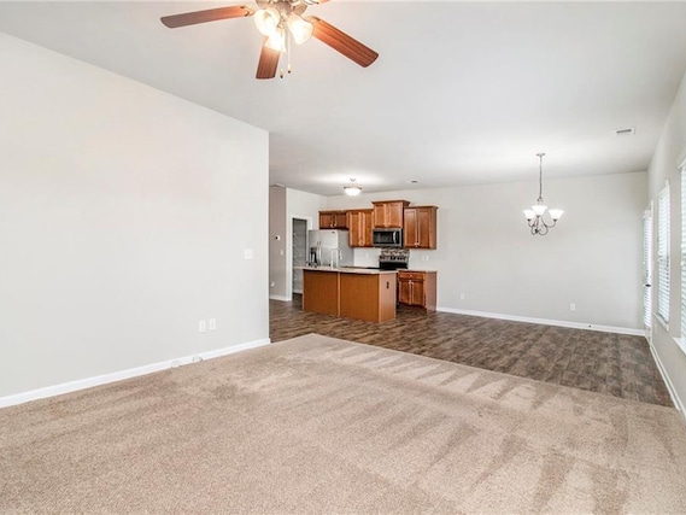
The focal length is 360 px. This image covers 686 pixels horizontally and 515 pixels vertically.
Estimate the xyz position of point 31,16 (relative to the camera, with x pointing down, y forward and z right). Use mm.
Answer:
(-1607, 2333, -2075)

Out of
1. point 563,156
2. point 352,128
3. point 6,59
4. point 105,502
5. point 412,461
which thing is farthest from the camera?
point 563,156

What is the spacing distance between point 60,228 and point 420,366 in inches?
140

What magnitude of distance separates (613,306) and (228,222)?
6.47 m

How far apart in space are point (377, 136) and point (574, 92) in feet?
6.83

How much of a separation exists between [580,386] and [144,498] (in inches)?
146

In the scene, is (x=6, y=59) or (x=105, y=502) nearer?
(x=105, y=502)

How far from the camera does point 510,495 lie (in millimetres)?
1837

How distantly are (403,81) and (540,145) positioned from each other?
2684 millimetres

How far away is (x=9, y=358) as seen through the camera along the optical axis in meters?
2.57

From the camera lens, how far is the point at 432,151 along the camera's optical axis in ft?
17.2

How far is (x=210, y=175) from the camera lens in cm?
392

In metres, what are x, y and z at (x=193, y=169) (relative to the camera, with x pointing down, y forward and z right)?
(-0.92, 3.74, -1.57)

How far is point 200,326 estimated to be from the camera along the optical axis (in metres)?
3.85

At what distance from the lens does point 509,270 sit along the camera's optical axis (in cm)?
737

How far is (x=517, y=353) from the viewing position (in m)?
4.68

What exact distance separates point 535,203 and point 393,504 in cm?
677

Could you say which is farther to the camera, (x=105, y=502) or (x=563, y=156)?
(x=563, y=156)

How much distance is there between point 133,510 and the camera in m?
1.61

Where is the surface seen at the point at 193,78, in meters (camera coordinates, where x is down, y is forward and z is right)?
(-1.57, 3.15, -1.32)

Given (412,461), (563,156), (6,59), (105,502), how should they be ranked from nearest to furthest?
(105,502)
(412,461)
(6,59)
(563,156)

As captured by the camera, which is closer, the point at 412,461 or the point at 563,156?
the point at 412,461

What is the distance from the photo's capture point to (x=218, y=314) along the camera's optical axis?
4026 mm
